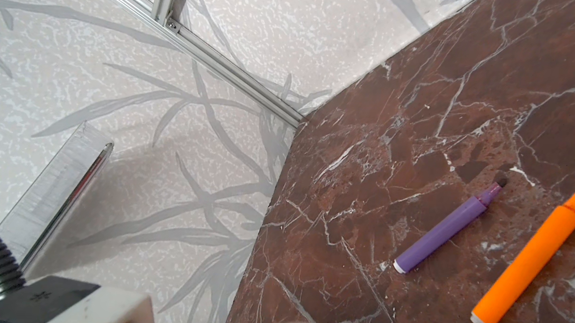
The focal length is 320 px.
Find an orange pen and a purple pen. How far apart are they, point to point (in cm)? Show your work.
Orange pen: pixel (564, 219), depth ≈ 21.5 cm
Purple pen: pixel (473, 208), depth ≈ 27.6 cm
Difference in the image plane ≈ 2.7 cm
Depth difference = 27.6 − 21.5 = 6.1 cm
Distance = √(difference in the image plane² + depth difference²) = √(2.7² + 6.1²) = 6.7 cm
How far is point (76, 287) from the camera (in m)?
0.12
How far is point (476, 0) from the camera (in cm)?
43.2
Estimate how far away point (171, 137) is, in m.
0.69
